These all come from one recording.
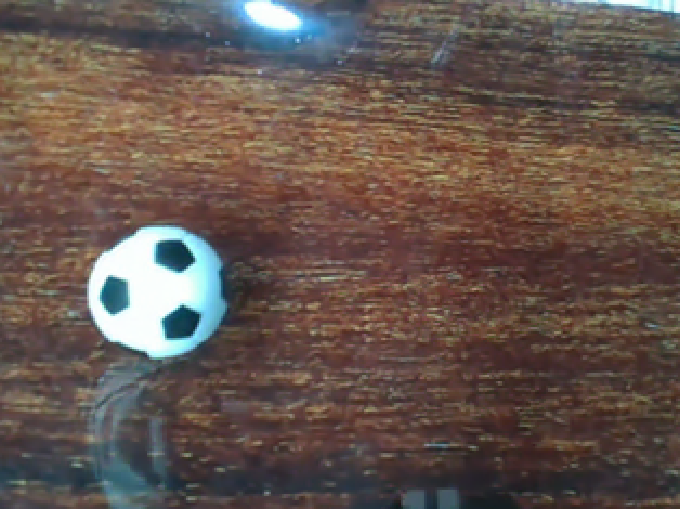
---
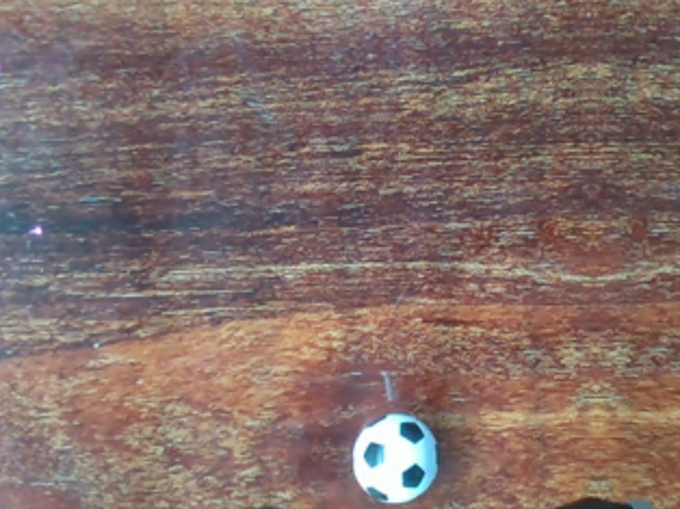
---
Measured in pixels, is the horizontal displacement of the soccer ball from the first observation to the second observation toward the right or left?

Right

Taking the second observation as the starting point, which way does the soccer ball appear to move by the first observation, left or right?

Left

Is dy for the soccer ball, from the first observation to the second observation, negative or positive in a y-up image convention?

Negative

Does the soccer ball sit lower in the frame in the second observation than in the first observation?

Yes

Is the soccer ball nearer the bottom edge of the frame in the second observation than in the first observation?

Yes

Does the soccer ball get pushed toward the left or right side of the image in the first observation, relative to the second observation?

Left

